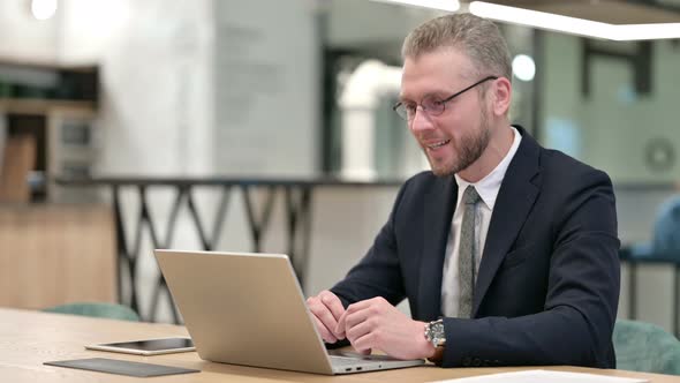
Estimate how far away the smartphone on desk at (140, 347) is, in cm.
224.2
